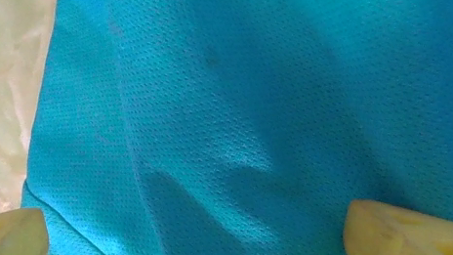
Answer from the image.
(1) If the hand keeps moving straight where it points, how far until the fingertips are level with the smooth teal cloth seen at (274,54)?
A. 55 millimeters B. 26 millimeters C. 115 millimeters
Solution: B
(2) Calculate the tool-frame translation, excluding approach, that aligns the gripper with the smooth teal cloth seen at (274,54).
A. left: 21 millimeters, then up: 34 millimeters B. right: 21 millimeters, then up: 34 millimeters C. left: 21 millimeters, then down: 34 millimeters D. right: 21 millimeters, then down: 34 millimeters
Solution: B
